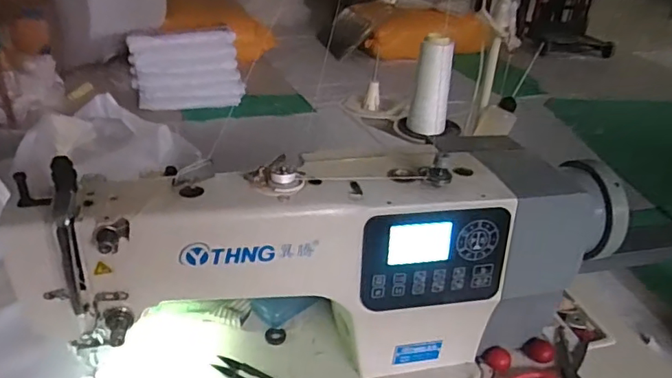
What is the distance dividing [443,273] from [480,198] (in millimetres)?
83

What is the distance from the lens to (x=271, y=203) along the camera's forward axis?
48.4cm

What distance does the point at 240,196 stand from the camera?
483mm

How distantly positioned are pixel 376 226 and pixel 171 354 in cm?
29.3

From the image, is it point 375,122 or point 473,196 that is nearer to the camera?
point 473,196

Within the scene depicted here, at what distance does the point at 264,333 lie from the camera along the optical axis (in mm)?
641

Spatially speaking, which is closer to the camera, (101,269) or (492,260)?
(101,269)

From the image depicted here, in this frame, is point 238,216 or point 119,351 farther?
point 119,351

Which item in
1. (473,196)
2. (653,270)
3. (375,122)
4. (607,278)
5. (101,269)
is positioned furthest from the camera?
(607,278)

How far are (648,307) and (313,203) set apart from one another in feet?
5.68

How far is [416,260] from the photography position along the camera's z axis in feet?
1.68

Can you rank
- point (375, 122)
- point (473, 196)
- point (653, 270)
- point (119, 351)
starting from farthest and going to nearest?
1. point (653, 270)
2. point (375, 122)
3. point (119, 351)
4. point (473, 196)

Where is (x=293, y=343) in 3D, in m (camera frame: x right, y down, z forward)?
(-0.050, 0.183, 0.635)

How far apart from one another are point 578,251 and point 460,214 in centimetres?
16.9

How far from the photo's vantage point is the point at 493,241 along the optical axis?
52.9 cm

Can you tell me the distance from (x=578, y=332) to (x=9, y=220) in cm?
65.0

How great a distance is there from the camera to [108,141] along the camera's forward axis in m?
1.61

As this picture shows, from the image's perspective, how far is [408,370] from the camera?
0.60m

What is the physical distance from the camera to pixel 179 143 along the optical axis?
2.36m

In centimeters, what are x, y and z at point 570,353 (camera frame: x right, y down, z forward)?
(28.7, 20.2, 65.3)

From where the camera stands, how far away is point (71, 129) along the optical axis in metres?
1.55

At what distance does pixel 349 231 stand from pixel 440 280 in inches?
4.43

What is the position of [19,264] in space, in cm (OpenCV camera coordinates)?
(-26.2, 6.3, 44.1)
